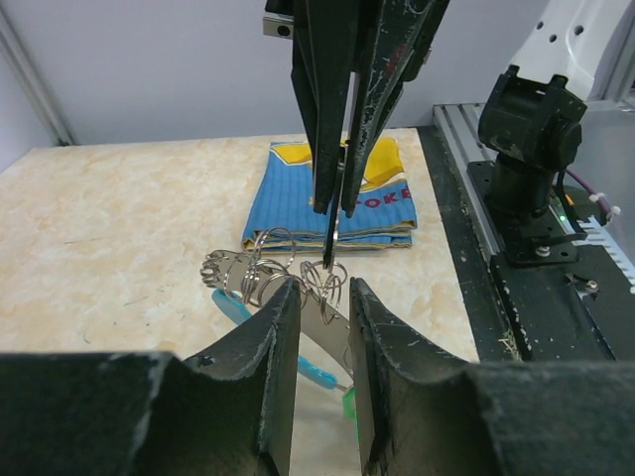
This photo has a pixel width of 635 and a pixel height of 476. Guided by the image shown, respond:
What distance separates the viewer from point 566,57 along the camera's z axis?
323mm

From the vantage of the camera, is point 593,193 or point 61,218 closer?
point 593,193

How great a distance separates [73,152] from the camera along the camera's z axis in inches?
27.00

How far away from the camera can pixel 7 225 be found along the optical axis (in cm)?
52.8

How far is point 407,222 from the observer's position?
42.0 centimetres

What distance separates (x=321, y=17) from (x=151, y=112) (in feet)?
2.33

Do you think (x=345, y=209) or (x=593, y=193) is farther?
(x=593, y=193)

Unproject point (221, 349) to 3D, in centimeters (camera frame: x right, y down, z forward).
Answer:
(-2.1, 2.3, 8.1)

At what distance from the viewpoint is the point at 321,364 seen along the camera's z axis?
32.6 cm

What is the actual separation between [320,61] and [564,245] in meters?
0.37

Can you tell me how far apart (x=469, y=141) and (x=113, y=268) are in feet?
1.72

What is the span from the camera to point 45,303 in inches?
16.08

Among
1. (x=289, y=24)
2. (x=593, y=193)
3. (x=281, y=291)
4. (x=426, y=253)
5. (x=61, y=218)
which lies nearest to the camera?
(x=281, y=291)

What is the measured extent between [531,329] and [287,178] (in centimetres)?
33.7

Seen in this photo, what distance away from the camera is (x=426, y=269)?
40.1cm

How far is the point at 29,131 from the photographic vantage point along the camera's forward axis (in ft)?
2.33

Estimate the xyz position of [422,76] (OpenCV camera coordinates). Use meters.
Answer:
(0.173, -0.282, 0.671)
